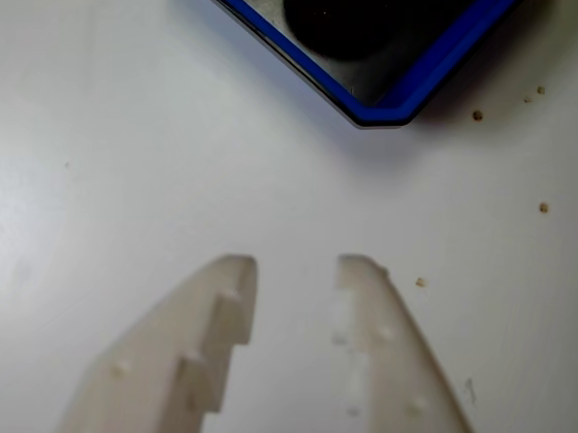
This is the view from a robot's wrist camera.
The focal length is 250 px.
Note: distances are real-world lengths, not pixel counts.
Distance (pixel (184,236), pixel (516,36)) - 268 millimetres
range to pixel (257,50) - 174 millimetres
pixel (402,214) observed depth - 163 millimetres
